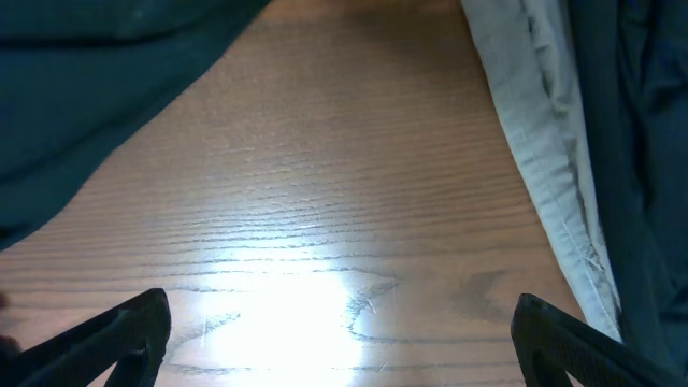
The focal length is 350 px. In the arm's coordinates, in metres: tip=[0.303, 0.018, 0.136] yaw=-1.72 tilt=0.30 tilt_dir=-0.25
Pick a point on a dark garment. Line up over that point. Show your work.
Dark garment: pixel (101, 58)
Going straight down, the gripper lands at: (335, 214)
Error right in the picture: about -0.149 m
Error up in the picture: about 0.102 m
Picture right, in the arm's axes = (cos(yaw), sin(yaw)) = (cos(-1.72), sin(-1.72)) = (-0.149, -0.989)
Picture up, in the arm's axes = (-sin(yaw), cos(yaw)) = (0.989, -0.149)
Move = error right * picture right + error up * picture up = -0.149 * (-0.149, -0.989) + 0.102 * (0.989, -0.149) = (0.123, 0.132) m
Goal = tip + move = (0.303, 0.018) + (0.123, 0.132) = (0.426, 0.150) m
Length of the move = sqrt(0.123^2 + 0.132^2) = 0.180 m
Already lined up (within 0.02 m)? 0.180 >= 0.02, so no
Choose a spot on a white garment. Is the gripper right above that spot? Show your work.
White garment: pixel (519, 27)
Going straight down, the gripper lands at: (335, 214)
Error right in the picture: about 0.114 m
Error up in the picture: about 0.120 m
Picture right, in the arm's axes = (cos(yaw), sin(yaw)) = (cos(-1.72), sin(-1.72)) = (-0.149, -0.989)
Picture up, in the arm's axes = (-sin(yaw), cos(yaw)) = (0.989, -0.149)
Move = error right * picture right + error up * picture up = 0.114 * (-0.149, -0.989) + 0.120 * (0.989, -0.149) = (0.102, -0.131) m
Goal = tip + move = (0.303, 0.018) + (0.102, -0.131) = (0.405, -0.113) m
Length of the move = sqrt(0.102^2 + (-0.131)^2) = 0.166 m
Lined up (within 0.02 m)? 0.166 >= 0.02, so no
